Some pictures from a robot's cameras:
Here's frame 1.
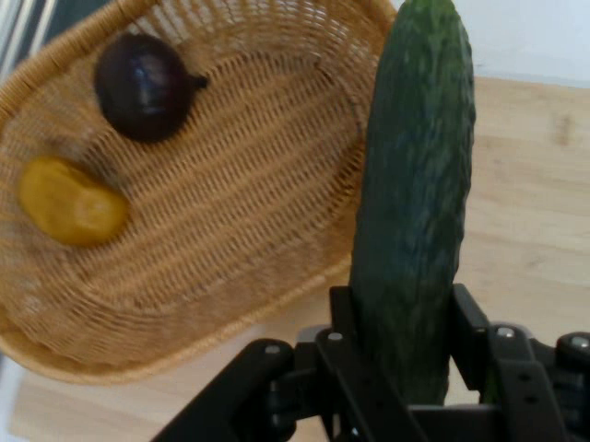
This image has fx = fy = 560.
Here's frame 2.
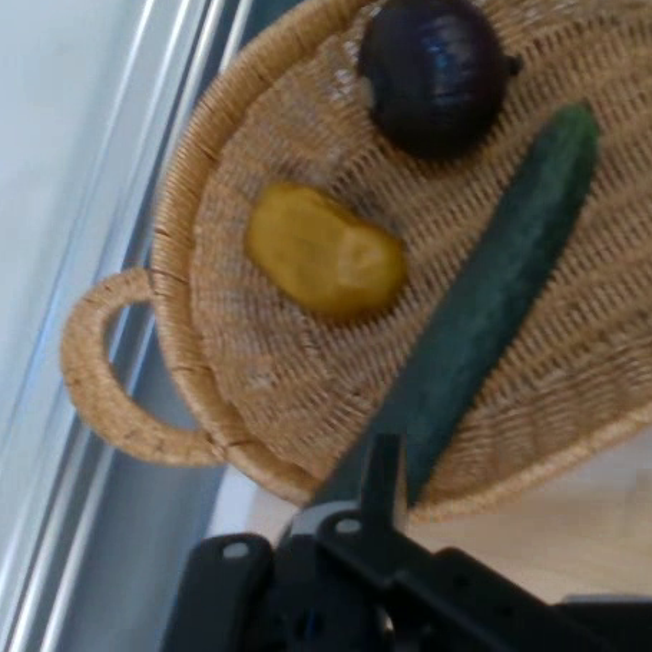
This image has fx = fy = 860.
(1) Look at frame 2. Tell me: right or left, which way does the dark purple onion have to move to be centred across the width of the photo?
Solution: left
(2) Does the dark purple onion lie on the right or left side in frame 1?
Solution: left
